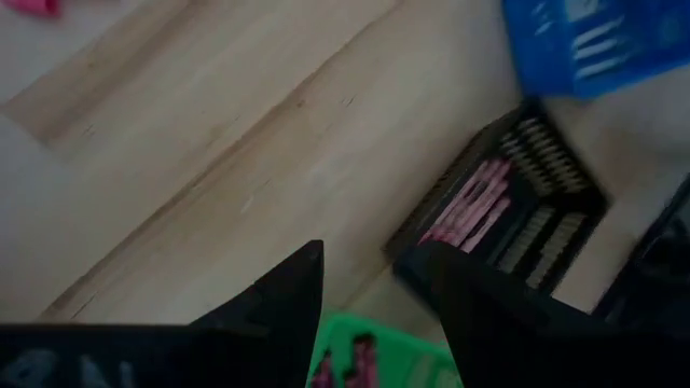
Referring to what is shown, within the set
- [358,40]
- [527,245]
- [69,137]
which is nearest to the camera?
[69,137]

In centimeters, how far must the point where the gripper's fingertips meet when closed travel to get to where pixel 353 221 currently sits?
14.2

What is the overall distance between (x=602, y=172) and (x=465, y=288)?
0.334m

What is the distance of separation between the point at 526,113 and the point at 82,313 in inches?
12.20

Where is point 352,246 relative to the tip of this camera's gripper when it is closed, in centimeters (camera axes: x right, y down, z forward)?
(-0.7, 1.6, 14.3)

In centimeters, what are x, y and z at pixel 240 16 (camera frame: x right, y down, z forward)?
(-6.8, -11.5, 22.2)

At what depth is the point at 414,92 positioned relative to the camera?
10.37 inches

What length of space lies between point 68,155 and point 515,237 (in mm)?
318

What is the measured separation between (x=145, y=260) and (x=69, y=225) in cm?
4.4

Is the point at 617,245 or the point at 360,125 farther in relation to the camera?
the point at 617,245

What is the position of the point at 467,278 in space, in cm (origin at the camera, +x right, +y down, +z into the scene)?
(2.7, 1.9, 8.0)

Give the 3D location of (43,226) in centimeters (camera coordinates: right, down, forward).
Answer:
(-17.0, 1.7, 19.3)

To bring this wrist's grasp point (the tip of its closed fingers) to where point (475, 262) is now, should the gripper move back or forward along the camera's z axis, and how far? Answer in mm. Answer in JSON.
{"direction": "back", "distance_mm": 22}

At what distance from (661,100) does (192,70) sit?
442 mm

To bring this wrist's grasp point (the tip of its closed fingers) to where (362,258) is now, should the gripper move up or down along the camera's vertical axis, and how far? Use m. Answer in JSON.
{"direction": "down", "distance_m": 0.026}

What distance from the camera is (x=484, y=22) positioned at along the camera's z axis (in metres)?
0.281

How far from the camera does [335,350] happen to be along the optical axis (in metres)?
0.249

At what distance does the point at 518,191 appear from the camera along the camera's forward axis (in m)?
0.292

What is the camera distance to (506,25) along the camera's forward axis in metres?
0.288

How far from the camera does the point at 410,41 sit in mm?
261

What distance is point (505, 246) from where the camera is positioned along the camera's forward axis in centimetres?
29.0

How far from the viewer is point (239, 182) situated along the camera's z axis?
0.226 meters

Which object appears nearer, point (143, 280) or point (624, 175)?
point (143, 280)

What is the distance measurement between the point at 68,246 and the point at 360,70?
0.212 meters

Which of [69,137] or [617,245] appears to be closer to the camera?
[69,137]

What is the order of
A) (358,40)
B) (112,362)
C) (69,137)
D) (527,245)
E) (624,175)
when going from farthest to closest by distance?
(624,175) > (527,245) > (358,40) > (69,137) > (112,362)

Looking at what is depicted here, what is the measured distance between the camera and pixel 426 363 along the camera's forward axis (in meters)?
0.256
